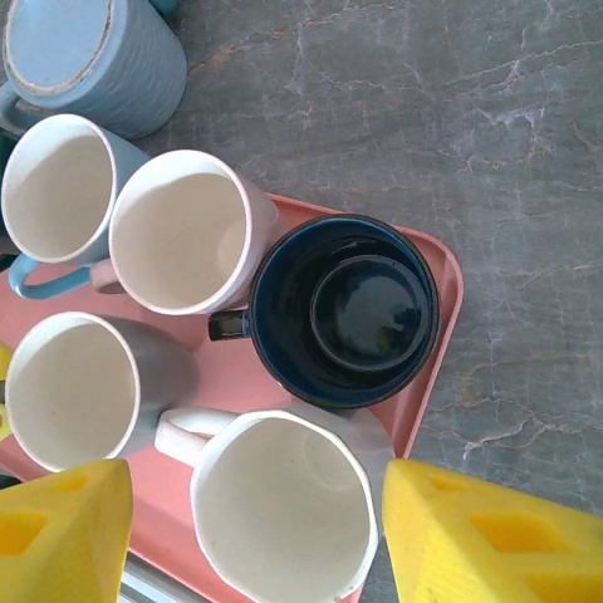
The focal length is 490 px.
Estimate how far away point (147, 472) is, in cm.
35.9
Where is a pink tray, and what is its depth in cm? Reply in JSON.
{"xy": [235, 382], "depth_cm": 33.8}
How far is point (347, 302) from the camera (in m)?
0.303
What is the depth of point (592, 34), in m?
0.267
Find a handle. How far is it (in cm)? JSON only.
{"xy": [180, 426], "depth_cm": 24.7}
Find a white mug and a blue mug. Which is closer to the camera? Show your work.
White mug: pixel (260, 543), depth ≈ 22.9 cm
Blue mug: pixel (342, 319), depth ≈ 30.4 cm
Compare the depths: 22.9 < 30.4
Closer to the camera: white mug
